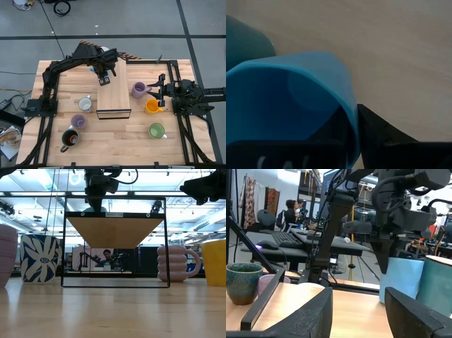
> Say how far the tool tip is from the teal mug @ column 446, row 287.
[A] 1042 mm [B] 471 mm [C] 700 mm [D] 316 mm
[D]
